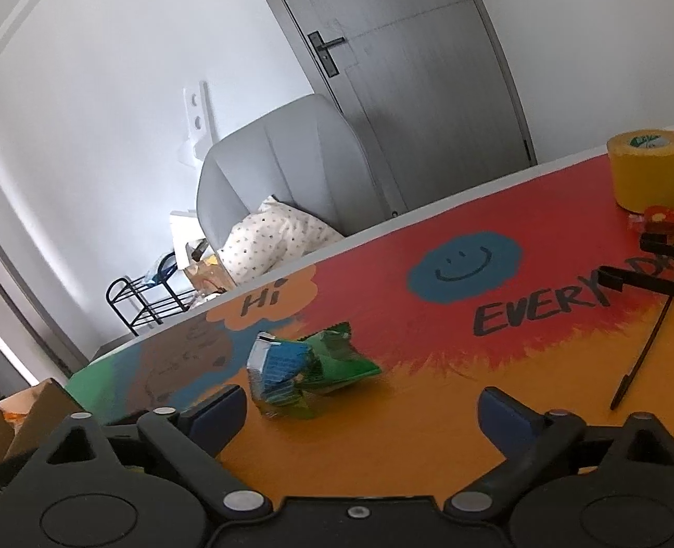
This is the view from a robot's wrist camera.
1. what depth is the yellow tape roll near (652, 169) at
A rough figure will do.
21 centimetres
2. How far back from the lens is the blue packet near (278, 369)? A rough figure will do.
24 centimetres
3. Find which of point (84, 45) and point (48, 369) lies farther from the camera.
Point (48, 369)
